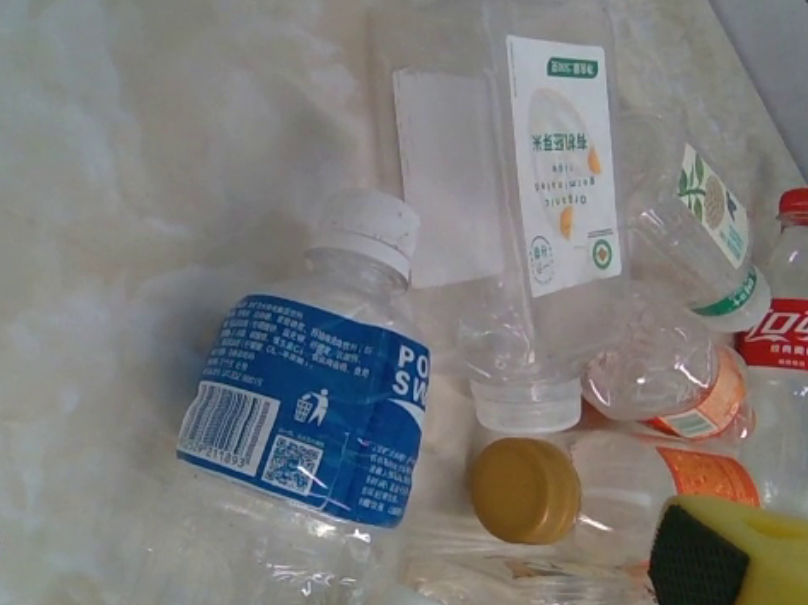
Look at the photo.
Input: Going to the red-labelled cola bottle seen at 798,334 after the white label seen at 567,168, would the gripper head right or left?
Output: right
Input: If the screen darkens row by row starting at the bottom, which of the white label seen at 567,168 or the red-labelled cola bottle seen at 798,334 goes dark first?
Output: the red-labelled cola bottle
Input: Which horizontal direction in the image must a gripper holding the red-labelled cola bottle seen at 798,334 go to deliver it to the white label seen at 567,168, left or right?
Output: left
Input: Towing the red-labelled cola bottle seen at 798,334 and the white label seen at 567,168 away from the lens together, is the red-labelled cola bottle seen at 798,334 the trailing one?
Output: no
